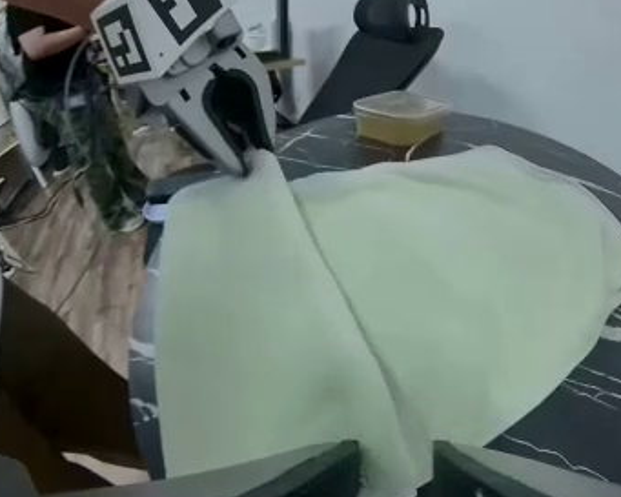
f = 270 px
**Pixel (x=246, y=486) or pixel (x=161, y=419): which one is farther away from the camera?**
pixel (x=161, y=419)

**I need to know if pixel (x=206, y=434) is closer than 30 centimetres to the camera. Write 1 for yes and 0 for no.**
1

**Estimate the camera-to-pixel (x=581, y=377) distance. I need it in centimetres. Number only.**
11.3

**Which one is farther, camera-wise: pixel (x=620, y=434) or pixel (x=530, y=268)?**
pixel (x=530, y=268)

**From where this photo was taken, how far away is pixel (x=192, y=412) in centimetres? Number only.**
15.1

